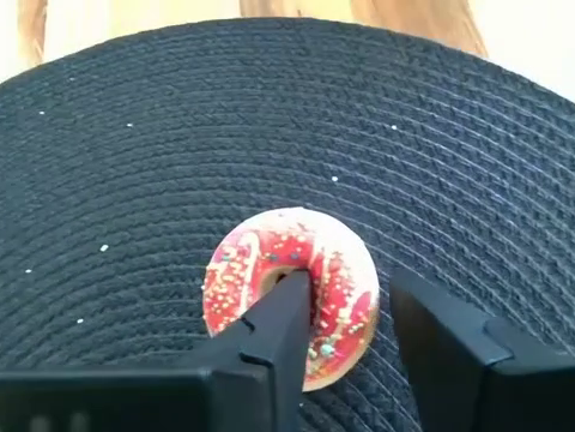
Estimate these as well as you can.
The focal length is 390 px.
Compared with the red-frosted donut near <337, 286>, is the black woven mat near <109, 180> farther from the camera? Yes.
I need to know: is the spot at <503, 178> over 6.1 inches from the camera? No.
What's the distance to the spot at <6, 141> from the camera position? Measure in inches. About 5.9 inches.
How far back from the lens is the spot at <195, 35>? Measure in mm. About 148 millimetres.
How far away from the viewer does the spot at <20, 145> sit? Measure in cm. About 14.8 centimetres.
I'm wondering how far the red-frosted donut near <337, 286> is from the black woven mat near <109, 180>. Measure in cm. About 8.7 centimetres.
